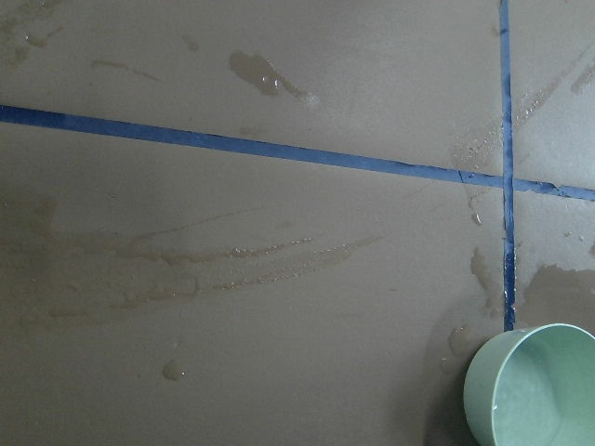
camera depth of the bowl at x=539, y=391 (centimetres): 34.6
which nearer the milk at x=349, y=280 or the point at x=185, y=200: no milk in view
